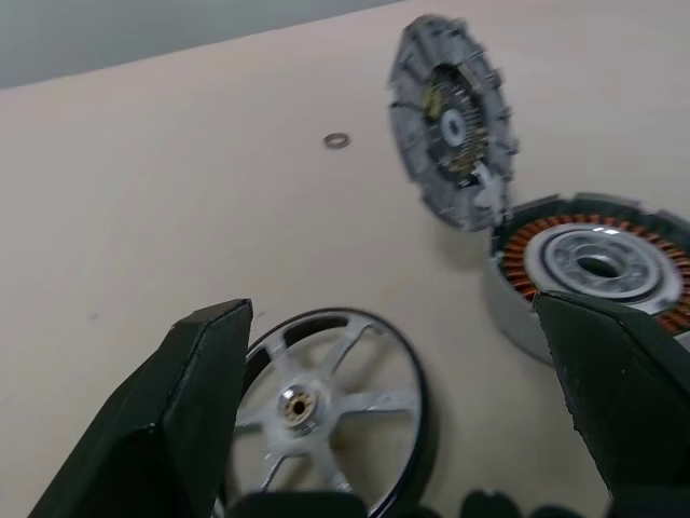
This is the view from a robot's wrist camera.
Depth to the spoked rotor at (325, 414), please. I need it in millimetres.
It's about 127 millimetres away.

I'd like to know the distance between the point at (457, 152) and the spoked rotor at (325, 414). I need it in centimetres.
Straight line: 11.7 centimetres.

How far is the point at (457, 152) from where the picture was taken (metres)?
I'd estimate 0.178 metres.

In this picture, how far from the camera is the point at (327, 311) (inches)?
Estimated at 6.2 inches.

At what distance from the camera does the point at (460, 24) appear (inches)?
About 7.1 inches.

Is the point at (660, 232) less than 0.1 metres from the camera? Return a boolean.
False

